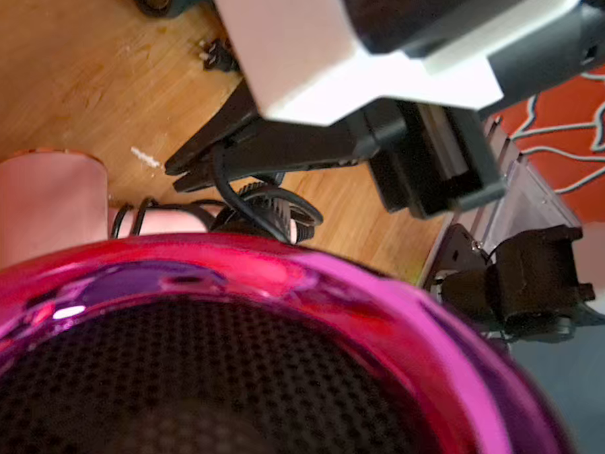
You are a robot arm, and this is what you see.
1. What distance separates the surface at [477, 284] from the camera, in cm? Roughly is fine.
50 centimetres.
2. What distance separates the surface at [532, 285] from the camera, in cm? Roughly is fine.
46 centimetres.
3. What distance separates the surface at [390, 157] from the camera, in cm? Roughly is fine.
19 centimetres.
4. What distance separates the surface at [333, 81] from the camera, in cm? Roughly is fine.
7 centimetres.
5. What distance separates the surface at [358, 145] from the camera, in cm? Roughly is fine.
15 centimetres.
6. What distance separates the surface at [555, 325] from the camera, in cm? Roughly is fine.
46 centimetres.
